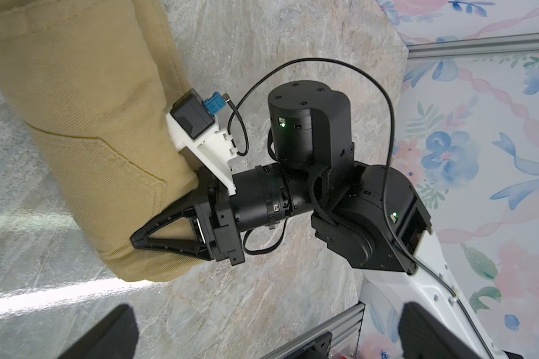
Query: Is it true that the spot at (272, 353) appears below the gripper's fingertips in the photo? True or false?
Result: True.
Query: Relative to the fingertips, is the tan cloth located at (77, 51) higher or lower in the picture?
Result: In the picture, the tan cloth located at (77, 51) appears higher than the fingertips.
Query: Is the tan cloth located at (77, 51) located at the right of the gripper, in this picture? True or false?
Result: False.
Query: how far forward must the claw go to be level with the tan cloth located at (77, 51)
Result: Still 116 millimeters.
